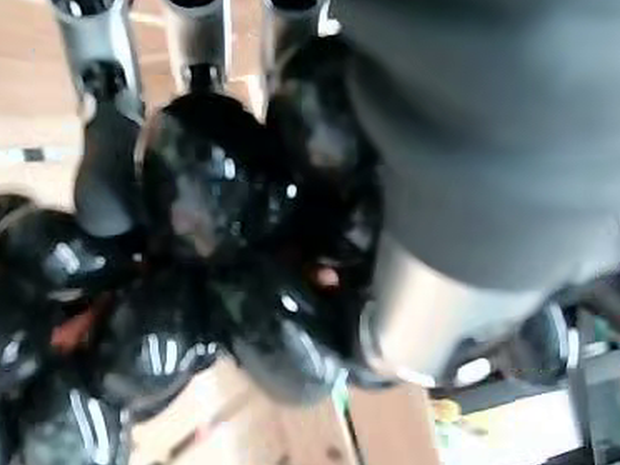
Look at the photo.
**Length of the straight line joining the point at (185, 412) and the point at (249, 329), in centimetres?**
Just about 28.4 cm.

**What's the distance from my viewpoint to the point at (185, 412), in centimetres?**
34.5 cm, roughly.

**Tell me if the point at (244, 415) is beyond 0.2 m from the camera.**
Yes

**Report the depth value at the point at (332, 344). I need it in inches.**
Depth: 3.6 in.

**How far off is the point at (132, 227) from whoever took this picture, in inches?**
Somewhere near 4.0 in.

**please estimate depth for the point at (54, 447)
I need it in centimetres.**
About 8.6 cm from the camera.

